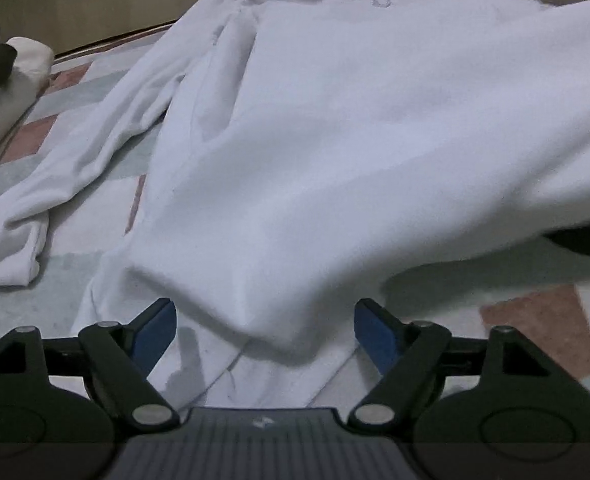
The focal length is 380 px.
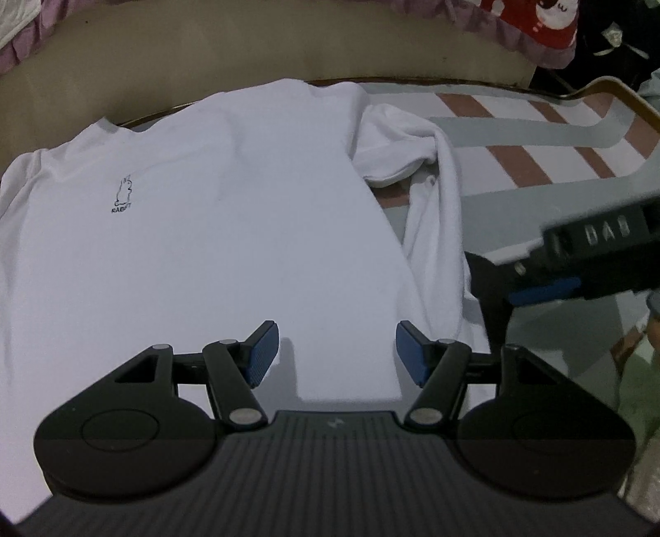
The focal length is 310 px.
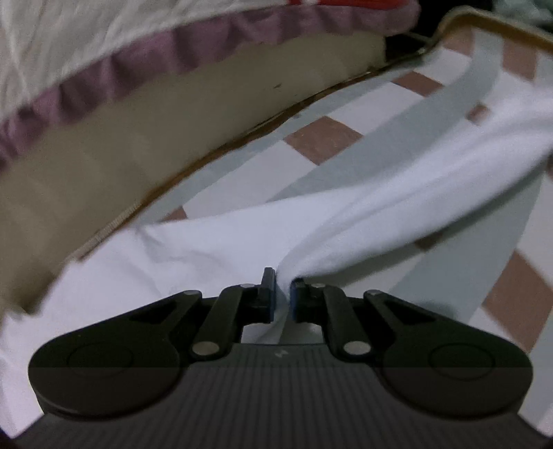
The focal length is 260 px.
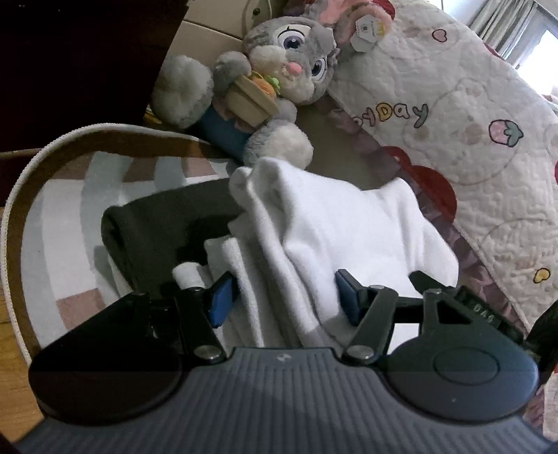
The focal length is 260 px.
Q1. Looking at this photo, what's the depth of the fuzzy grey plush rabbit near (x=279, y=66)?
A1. around 399 mm

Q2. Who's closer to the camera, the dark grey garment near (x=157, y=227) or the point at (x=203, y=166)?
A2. the dark grey garment near (x=157, y=227)

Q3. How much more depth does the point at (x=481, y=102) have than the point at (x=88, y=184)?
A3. around 120 mm

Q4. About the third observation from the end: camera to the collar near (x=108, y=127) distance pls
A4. around 277 mm

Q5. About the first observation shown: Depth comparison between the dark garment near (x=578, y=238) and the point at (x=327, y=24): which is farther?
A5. the point at (x=327, y=24)

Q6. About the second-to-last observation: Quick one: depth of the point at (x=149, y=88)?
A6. around 191 mm

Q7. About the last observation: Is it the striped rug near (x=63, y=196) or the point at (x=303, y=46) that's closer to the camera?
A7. the striped rug near (x=63, y=196)

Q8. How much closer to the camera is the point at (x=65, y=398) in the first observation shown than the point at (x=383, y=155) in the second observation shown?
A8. 181 mm

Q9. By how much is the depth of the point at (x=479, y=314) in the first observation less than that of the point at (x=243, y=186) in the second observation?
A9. 36 mm

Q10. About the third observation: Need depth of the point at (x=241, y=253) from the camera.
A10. around 181 mm

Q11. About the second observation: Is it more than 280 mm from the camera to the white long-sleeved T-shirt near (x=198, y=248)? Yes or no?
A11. no

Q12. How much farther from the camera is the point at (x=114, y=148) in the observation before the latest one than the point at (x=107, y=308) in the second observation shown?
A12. 47 mm

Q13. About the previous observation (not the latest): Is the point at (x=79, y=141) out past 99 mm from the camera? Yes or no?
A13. yes

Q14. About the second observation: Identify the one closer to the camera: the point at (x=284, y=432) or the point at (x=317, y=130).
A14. the point at (x=284, y=432)

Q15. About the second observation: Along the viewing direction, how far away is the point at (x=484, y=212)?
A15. around 240 mm

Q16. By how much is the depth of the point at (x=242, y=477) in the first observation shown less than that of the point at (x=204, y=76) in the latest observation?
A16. 293 mm

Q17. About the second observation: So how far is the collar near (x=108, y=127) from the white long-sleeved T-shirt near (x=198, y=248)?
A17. around 258 mm

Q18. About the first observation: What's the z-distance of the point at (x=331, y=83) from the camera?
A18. around 277 mm

